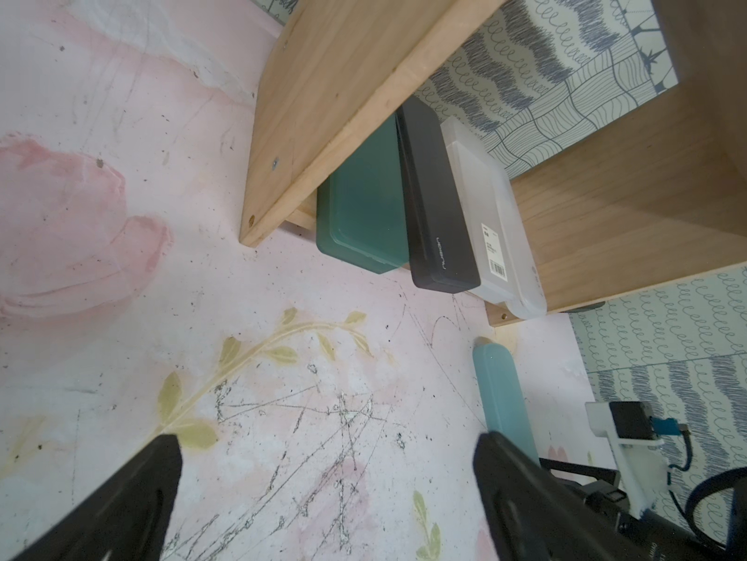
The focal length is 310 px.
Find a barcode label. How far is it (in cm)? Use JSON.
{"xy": [490, 238], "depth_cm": 33.6}
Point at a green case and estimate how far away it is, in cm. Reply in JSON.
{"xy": [360, 215], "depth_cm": 21.7}
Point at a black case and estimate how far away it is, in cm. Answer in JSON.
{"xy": [441, 252], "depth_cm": 26.5}
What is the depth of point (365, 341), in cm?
30.5
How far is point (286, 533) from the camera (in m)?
0.207
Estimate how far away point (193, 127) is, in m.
0.267
